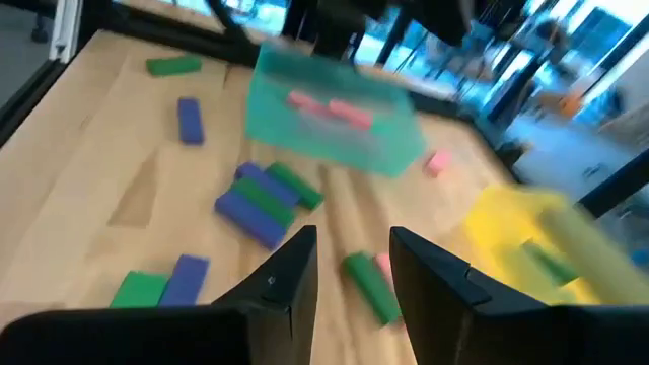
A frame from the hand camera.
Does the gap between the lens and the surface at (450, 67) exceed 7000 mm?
No
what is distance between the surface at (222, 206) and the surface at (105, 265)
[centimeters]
10.7 cm
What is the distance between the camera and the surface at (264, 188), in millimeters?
363 mm
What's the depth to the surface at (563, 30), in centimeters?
297.3 cm
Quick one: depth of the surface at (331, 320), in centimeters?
29.8 cm
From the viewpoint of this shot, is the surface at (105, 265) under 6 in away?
No
